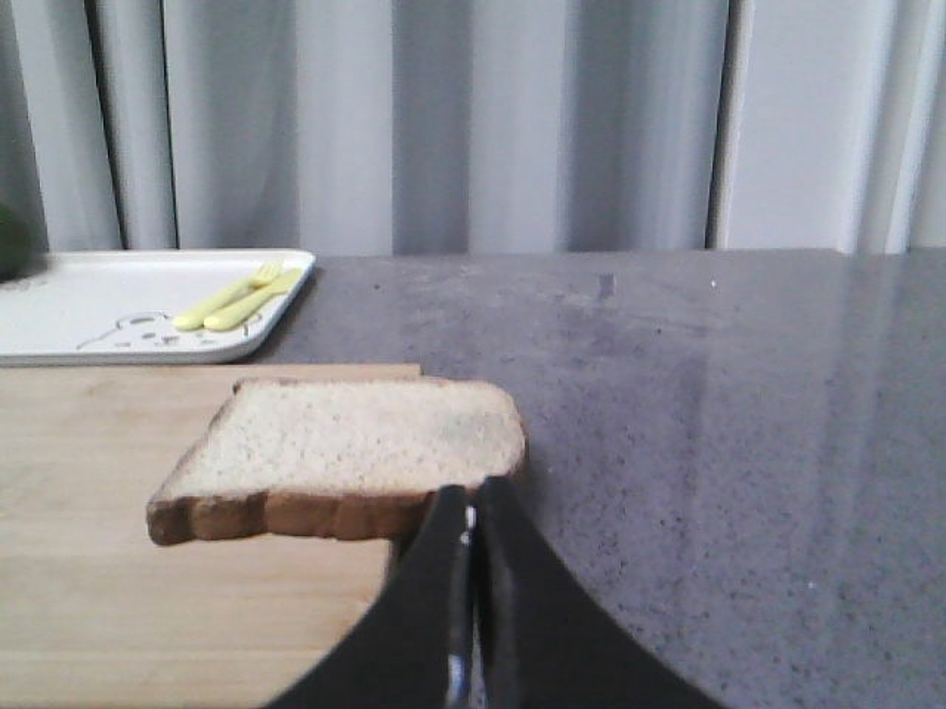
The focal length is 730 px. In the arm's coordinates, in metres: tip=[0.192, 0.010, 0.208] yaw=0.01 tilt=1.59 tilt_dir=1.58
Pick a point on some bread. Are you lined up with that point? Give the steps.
Bread: at (306, 458)
Where the gripper would land, going straight down: below the picture
Gap right in the picture ≈ -0.073 m
Gap up in the picture ≈ 0.158 m
Picture right, in the arm's axes = (cos(yaw), sin(yaw)) = (cos(0.01), sin(0.01)) = (1.000, 0.010)
Picture up, in the arm's axes = (-sin(yaw), cos(yaw)) = (-0.010, 1.000)
Move = gap right * picture right + gap up * picture up = -0.073 * (1.000, 0.010) + 0.158 * (-0.010, 1.000) = (-0.075, 0.157) m
New position = tip + move = (0.192, 0.010) + (-0.075, 0.157) = (0.117, 0.167) m
Length of the move = sqrt((-0.075)^2 + 0.157^2) = 0.174 m
Lined up (within 0.02 m)? 0.174 >= 0.02, so no
